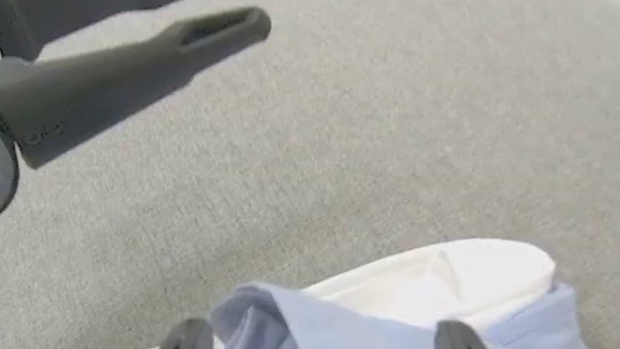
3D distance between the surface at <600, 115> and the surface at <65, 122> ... 271 millimetres
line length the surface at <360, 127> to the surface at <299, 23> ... 109 millimetres
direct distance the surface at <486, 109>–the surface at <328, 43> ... 109 millimetres
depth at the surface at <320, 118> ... 331 millimetres
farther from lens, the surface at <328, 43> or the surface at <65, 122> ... the surface at <328, 43>
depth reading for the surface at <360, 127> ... 322 millimetres
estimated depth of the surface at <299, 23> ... 396 millimetres
